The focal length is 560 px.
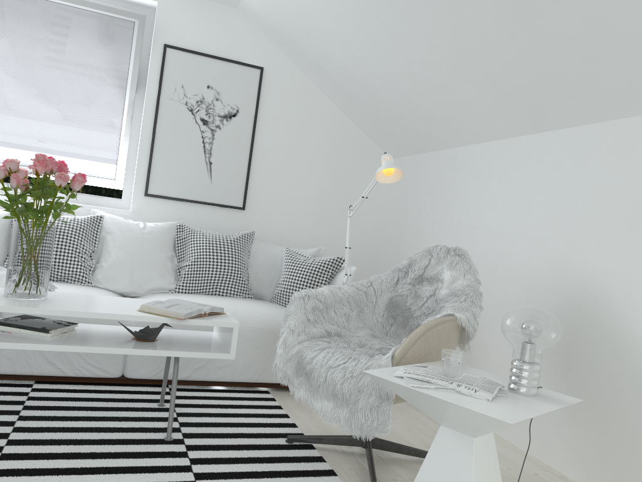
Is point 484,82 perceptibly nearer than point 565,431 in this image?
No

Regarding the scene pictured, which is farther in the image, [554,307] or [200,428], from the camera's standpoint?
[554,307]

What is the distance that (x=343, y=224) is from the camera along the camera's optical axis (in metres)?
4.44

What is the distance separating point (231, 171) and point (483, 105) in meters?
1.89

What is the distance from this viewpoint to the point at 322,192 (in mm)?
4366

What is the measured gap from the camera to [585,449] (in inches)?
95.9

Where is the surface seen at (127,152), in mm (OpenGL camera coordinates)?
(-1461, 665, -4200)

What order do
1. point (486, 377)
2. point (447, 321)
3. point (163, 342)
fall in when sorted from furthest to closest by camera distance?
point (163, 342), point (447, 321), point (486, 377)

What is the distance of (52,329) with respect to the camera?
222cm

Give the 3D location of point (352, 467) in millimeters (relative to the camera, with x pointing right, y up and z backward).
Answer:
(128, -935, -2293)

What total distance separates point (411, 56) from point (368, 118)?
3.53ft

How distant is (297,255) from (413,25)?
1.54m

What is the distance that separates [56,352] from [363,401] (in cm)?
165

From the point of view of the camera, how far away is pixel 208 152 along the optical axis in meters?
4.04

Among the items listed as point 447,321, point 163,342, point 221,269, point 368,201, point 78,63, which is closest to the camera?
point 447,321

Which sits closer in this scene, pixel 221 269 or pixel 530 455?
pixel 530 455

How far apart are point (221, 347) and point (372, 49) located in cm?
197

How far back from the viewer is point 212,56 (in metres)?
4.00

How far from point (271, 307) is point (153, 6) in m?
2.33

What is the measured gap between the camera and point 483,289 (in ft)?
10.6

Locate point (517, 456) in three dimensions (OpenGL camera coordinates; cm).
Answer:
(95, -104, -268)

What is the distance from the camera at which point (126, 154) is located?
420 cm

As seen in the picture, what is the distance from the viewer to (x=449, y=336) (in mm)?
2221
